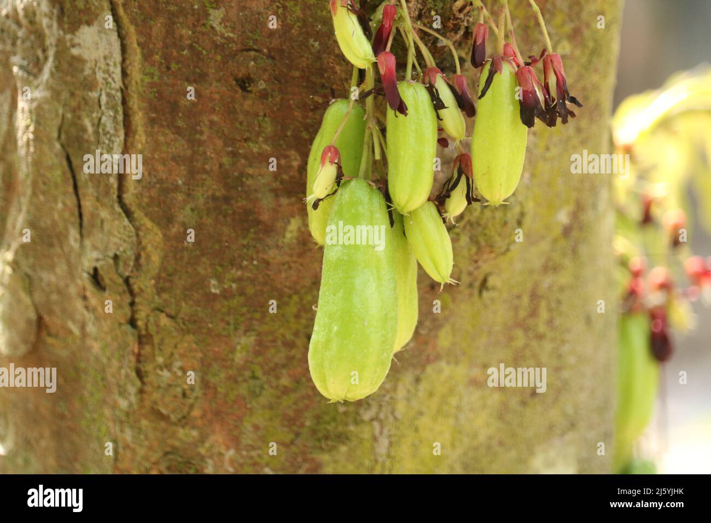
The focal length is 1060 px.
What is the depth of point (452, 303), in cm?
39.2
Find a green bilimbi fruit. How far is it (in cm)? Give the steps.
Location: (355, 298)
Opposite edges: (347, 399), (364, 181)
Apparent size = sqrt((364 - 347)^2 + (399 - 181)^2) = 219 px
True size ≈ 6.3 cm
Distance = focal length * true size / apparent size = 1060 * 6.3 / 219 = 30.5 cm
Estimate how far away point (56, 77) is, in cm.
36.9
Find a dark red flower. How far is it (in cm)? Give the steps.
Location: (559, 89)
Opposite edges: (550, 54), (564, 123)
Apparent size = sqrt((564 - 550)^2 + (123 - 54)^2) = 70 px
True size ≈ 2.2 cm
Distance = focal length * true size / apparent size = 1060 * 2.2 / 70 = 33.3 cm
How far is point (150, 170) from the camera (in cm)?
36.5
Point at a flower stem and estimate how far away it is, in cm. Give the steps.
Location: (369, 121)
Opposite edges: (363, 176), (372, 64)
Apparent size = sqrt((372 - 363)^2 + (176 - 64)^2) = 112 px
True size ≈ 3.4 cm
Distance = focal length * true size / apparent size = 1060 * 3.4 / 112 = 32.2 cm
